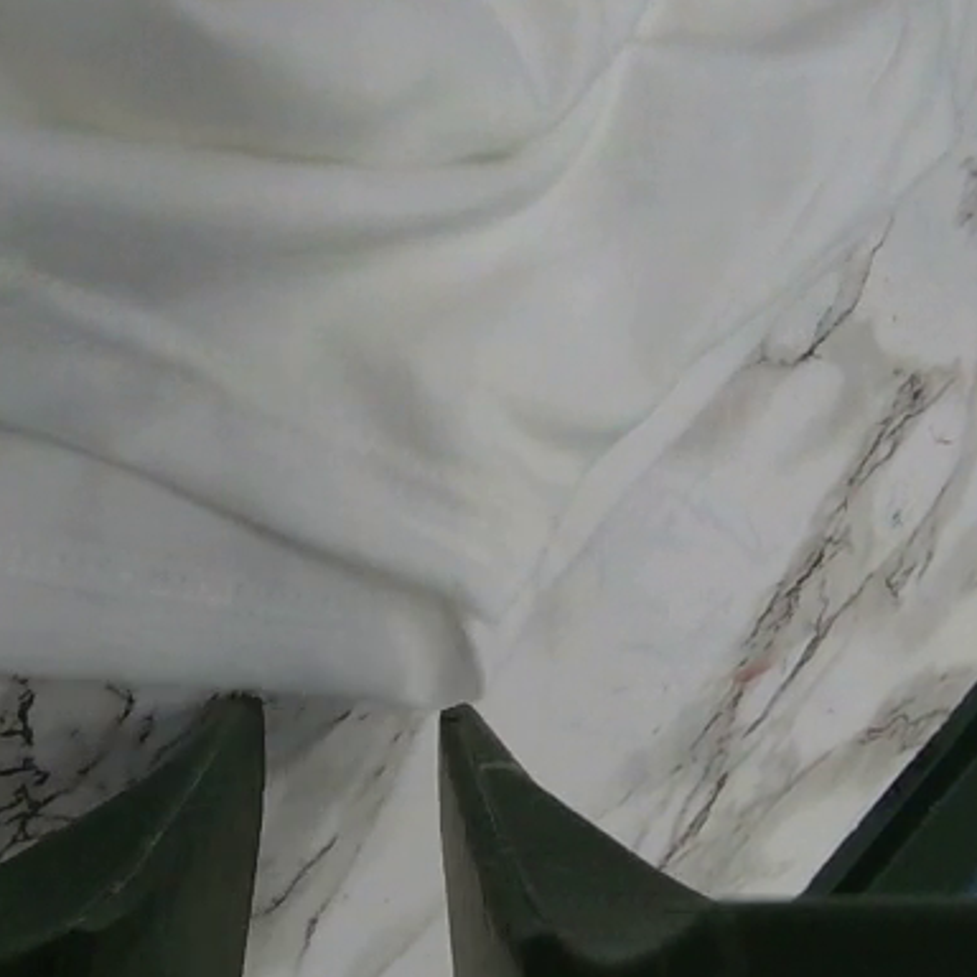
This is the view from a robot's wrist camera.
Looking down the gripper's axis, the fingertips are behind the white garment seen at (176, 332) by 2.1 cm.
With respect to the gripper tips, the lateral displacement of the white garment is 1.9 cm left.
